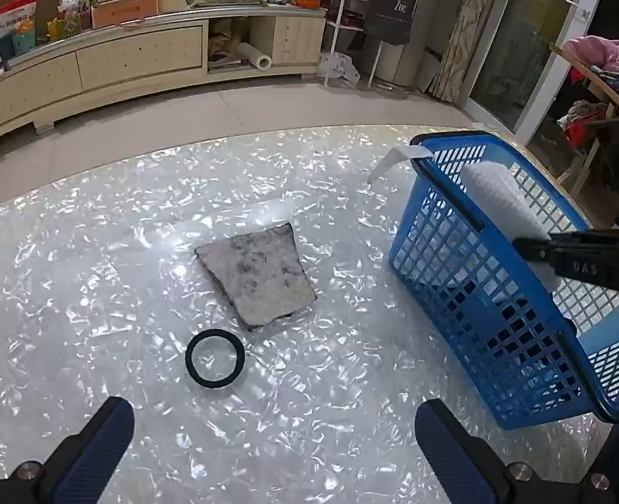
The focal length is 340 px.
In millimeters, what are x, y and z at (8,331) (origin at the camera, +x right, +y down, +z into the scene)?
(-278, 63, 208)

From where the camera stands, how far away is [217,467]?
0.192 metres

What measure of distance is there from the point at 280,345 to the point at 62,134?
1.449 metres

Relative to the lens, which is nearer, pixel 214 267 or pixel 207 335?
pixel 207 335

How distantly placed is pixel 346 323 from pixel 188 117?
1260mm

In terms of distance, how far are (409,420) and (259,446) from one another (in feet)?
0.409

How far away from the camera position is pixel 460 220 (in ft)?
0.742

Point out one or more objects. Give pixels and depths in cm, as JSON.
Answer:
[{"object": "grey cloth", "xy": [256, 277], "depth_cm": 28.7}]

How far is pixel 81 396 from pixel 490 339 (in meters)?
0.331

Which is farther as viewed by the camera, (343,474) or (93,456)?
(343,474)

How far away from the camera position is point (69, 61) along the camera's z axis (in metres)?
0.936

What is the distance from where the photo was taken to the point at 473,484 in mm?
62

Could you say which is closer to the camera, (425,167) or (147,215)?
(425,167)

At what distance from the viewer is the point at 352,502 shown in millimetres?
193

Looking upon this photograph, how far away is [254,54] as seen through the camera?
146.7 centimetres

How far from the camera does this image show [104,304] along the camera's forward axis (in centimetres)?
25.1

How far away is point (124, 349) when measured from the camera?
0.755 ft

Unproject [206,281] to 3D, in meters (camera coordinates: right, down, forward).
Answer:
(-0.091, 0.025, 0.286)
